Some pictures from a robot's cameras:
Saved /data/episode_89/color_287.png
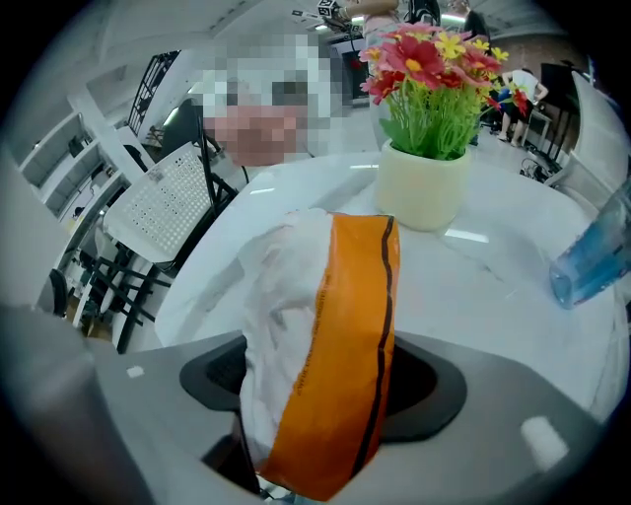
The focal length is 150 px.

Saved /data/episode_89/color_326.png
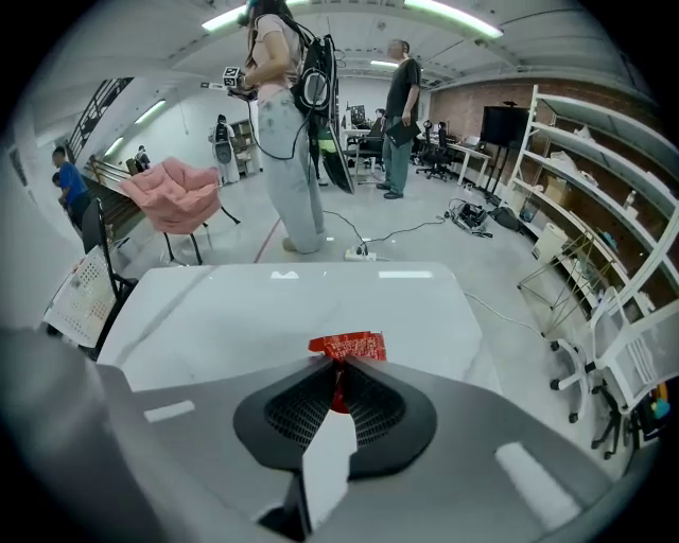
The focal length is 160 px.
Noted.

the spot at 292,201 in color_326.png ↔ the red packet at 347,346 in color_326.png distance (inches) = 34.3
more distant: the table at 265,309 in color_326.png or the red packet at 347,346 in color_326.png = table
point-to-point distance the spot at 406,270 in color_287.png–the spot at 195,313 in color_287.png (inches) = 10.7
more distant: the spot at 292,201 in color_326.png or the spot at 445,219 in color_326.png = spot at 445,219 in color_326.png
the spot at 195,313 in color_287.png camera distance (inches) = 6.8
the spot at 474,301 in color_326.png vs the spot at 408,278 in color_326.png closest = spot at 408,278 in color_326.png
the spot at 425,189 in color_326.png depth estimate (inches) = 82.7
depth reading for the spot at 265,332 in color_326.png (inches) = 10.4
